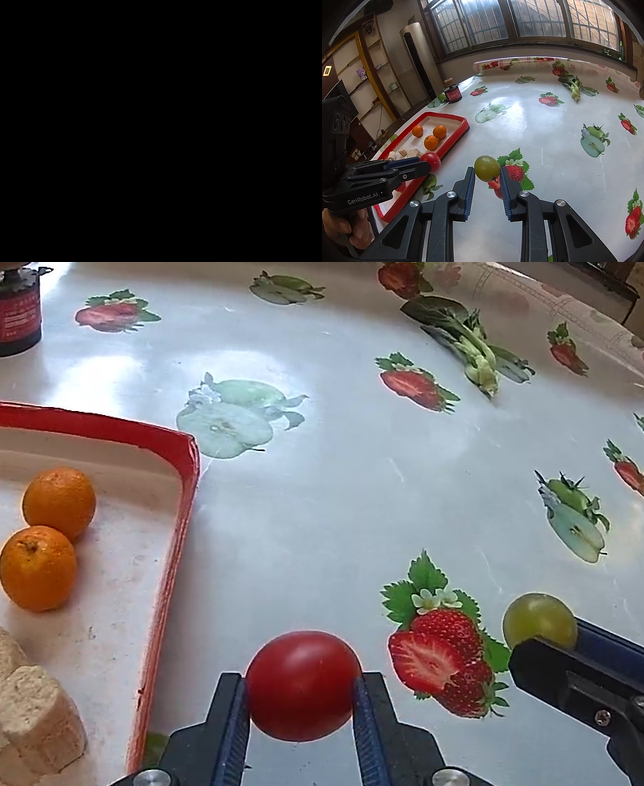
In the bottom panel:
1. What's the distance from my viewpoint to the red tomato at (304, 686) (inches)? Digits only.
4.6
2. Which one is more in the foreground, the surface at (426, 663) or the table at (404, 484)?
surface at (426, 663)
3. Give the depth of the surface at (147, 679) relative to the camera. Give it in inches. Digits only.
6.1
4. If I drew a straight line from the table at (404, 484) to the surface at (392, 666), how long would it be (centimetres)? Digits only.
13.2
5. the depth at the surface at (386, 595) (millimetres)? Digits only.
248
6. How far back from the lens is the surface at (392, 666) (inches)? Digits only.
8.7
